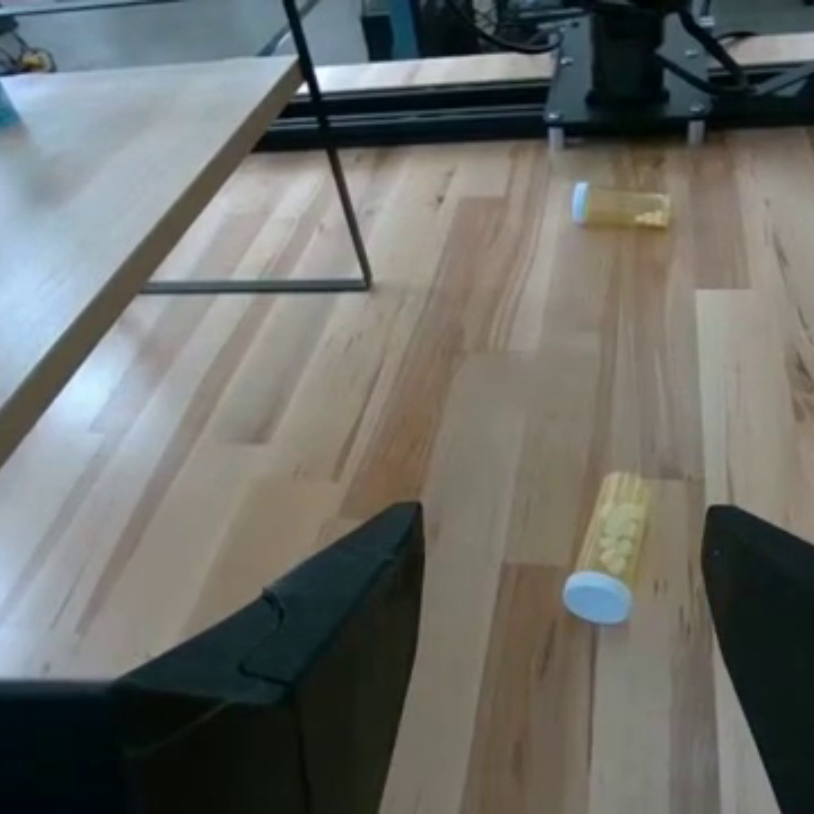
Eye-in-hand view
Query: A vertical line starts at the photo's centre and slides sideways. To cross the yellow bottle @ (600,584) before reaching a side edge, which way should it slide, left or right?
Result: Right.
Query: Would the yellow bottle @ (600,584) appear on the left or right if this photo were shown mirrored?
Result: Left.
